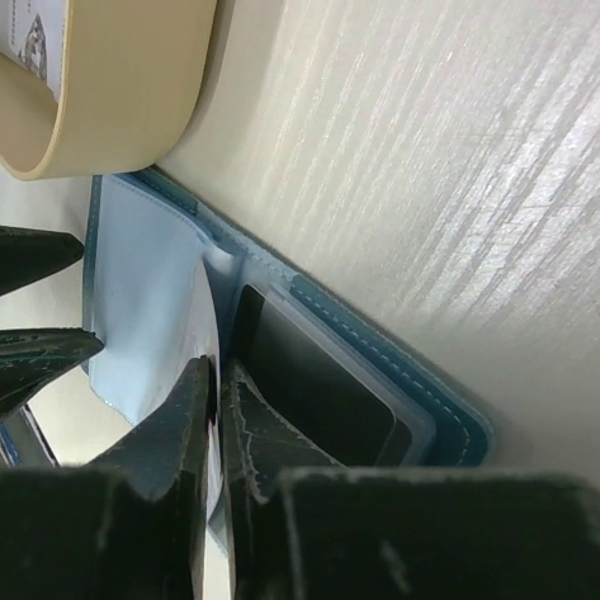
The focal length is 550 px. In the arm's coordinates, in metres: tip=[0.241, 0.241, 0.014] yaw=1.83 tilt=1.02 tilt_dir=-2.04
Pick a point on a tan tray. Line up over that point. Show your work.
Tan tray: pixel (136, 41)
Where the gripper would land: (249, 357)
Error right in the image ≈ -0.009 m
Error up in the image ≈ 0.081 m
Image right, in the arm's axes = (cos(yaw), sin(yaw)) = (cos(1.83), sin(1.83)) = (-0.256, 0.967)
Image up, in the arm's axes = (-sin(yaw), cos(yaw)) = (-0.967, -0.256)
Move = error right · image right + error up · image up = -0.009 · (-0.256, 0.967) + 0.081 · (-0.967, -0.256) = (-0.076, -0.029) m
Target = tip + move = (0.241, 0.241) + (-0.076, -0.029) = (0.165, 0.212) m
Distance to move = √((-0.076)² + (-0.029)²) = 0.081 m
Lined up to begin with (within 0.02 m)? 0.081 ≥ 0.02, so no
